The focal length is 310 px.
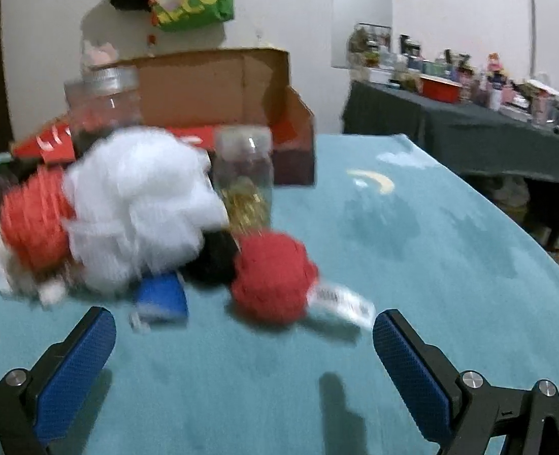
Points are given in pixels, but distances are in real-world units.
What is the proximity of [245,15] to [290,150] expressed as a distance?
118.1 centimetres

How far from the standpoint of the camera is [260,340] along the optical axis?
0.471 feet

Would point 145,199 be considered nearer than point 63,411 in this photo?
No

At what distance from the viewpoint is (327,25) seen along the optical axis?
1.155 metres

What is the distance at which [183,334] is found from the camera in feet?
0.468

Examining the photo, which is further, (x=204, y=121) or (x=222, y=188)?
(x=204, y=121)

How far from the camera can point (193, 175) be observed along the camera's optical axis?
162 millimetres

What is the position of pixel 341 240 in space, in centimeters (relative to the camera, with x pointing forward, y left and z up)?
(22.2, -4.5, -0.9)

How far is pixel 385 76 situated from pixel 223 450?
1.397 metres

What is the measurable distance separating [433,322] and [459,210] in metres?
0.163

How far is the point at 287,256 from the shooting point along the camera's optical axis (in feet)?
0.540

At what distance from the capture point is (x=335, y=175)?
33.6 centimetres

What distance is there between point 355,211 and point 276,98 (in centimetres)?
31.3

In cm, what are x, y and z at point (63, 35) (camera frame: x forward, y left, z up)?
(103.5, 101.6, 94.4)

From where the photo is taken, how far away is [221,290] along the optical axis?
17.2 cm

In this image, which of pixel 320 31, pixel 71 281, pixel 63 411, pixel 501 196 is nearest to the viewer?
pixel 63 411

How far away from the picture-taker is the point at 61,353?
67 millimetres

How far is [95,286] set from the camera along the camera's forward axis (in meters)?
0.159

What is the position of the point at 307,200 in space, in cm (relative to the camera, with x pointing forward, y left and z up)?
(27.8, -2.5, 2.4)

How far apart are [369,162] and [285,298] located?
0.917 ft

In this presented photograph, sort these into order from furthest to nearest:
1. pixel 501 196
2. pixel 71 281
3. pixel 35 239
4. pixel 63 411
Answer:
pixel 501 196 > pixel 71 281 > pixel 35 239 > pixel 63 411

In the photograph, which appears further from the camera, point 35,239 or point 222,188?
point 222,188

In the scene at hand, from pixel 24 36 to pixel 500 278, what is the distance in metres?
1.958
